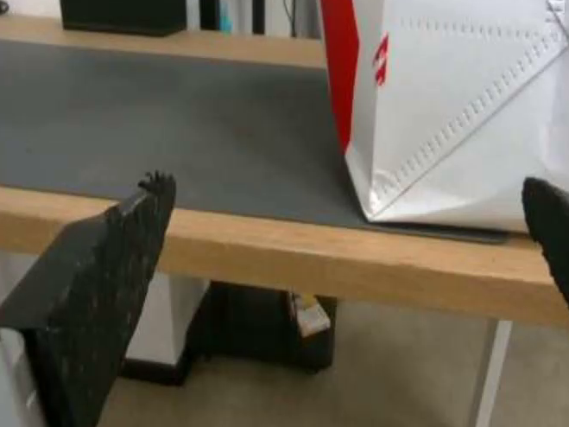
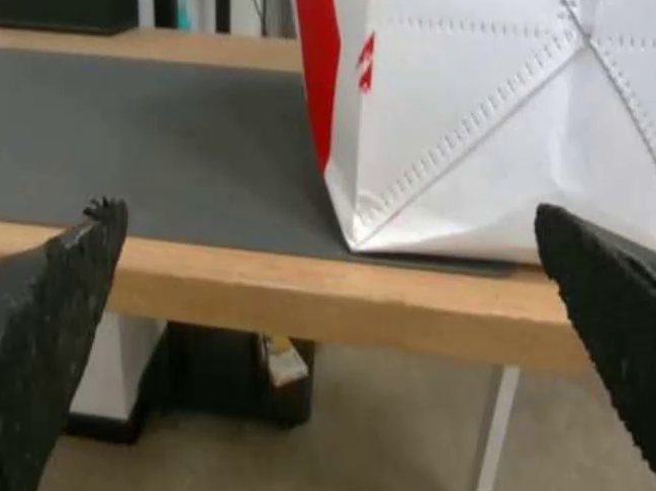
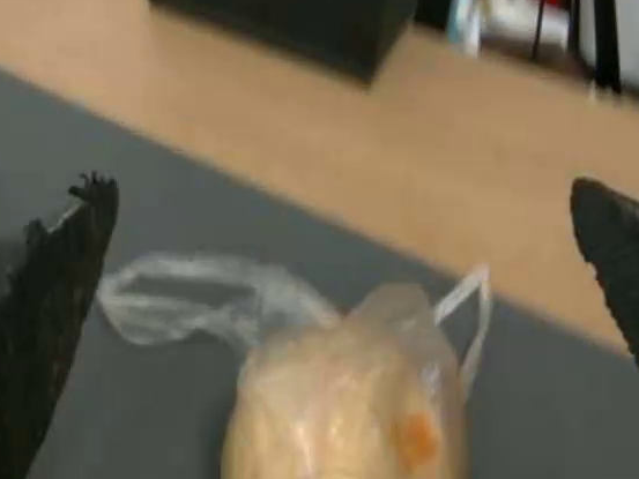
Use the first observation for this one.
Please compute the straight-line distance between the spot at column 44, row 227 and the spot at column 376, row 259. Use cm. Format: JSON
{"result_cm": 23.4}

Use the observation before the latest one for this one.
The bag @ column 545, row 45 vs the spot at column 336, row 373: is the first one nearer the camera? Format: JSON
{"result": true}

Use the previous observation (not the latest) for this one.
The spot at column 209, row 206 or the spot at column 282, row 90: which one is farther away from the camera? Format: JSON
{"result": "spot at column 282, row 90"}

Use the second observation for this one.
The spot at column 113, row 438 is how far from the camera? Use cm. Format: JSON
{"result_cm": 120.1}

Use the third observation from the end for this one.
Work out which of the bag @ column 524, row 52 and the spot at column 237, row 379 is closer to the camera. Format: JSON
{"result": "bag @ column 524, row 52"}

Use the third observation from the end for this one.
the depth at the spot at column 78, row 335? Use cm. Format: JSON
{"result_cm": 8.4}

